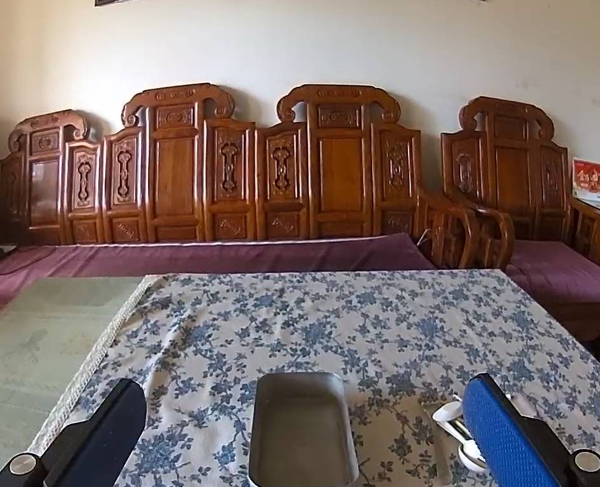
What's the distance between the table @ 280,334 and the surface at 316,266?
[A] 51 inches
[B] 24 inches
B
What's the distance between the surface at 88,476 and the surface at 331,399?
[A] 10 inches
[B] 44 inches
[C] 21 inches
C
What's the distance between the surface at 360,371 and the surface at 329,287?
[A] 13 inches
[B] 25 inches
A
